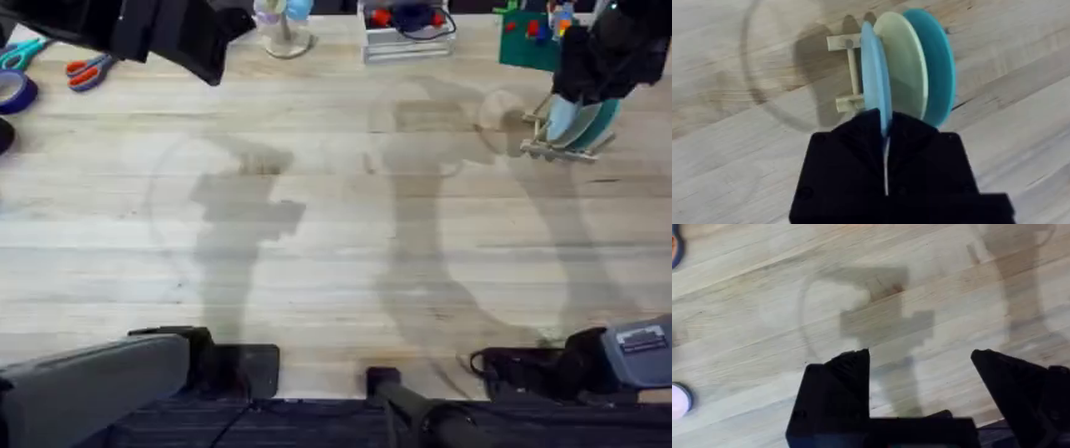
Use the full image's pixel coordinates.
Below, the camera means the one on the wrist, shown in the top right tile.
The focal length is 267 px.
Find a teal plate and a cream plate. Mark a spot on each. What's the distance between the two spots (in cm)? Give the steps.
Teal plate: pixel (936, 59), depth ~ 21.7 cm
Cream plate: pixel (903, 63), depth ~ 22.0 cm
Gap in the image plane ~ 2.6 cm
Depth gap = 22.0 - 21.7 = 0.3 cm
Total distance = sqrt(gap in the image plane**2 + depth gap**2) = sqrt(2.6**2 + 0.3**2) = 2.6 cm
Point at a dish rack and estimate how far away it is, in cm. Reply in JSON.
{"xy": [842, 42], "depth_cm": 28.6}
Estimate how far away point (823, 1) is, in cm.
28.5
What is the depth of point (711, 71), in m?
0.268
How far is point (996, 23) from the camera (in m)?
0.346
